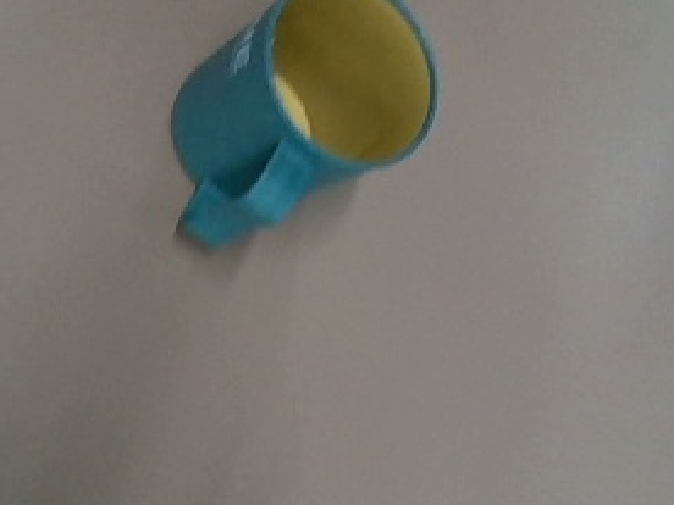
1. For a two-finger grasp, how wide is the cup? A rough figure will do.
Something like 67 millimetres.
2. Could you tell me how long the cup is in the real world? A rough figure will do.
It comes to about 119 millimetres.
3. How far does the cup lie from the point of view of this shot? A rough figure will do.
Its depth is about 439 millimetres.
